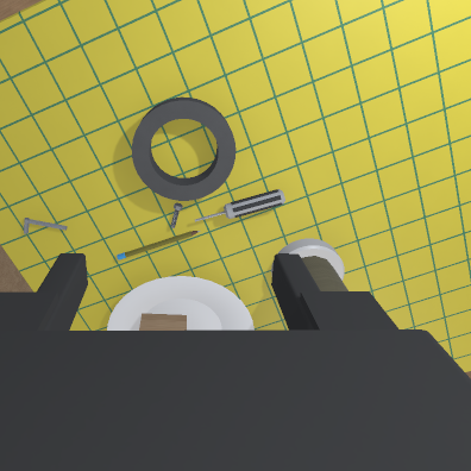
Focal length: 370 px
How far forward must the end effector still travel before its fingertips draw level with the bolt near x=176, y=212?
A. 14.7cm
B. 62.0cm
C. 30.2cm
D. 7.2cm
C
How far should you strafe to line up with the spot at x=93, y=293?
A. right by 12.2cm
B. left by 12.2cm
B
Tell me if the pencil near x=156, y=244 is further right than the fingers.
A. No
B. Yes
A
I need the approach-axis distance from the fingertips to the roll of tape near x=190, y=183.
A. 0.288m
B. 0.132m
A
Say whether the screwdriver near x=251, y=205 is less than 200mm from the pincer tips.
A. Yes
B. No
B
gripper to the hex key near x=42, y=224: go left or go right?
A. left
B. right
A
